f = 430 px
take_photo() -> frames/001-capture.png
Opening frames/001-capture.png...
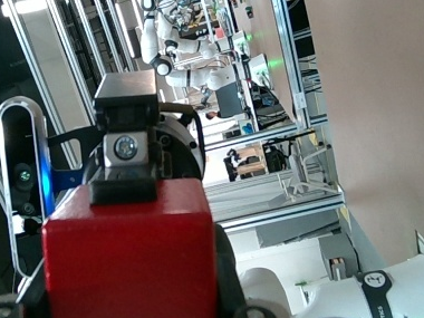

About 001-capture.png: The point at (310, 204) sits 1613 mm from the camera.
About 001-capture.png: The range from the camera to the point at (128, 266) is 128 mm.
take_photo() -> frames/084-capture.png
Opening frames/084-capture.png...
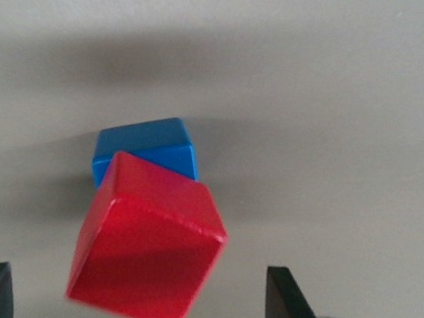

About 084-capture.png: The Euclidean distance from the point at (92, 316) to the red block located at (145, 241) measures 151 mm.
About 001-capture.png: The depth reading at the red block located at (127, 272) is 129 mm.
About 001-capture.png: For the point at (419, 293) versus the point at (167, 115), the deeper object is the point at (419, 293).
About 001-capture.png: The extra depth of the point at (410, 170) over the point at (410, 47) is 156 mm.
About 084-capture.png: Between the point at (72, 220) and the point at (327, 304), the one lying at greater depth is the point at (327, 304).
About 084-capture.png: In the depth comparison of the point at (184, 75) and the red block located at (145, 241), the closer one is the red block located at (145, 241).
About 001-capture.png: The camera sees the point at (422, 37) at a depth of 664 mm.
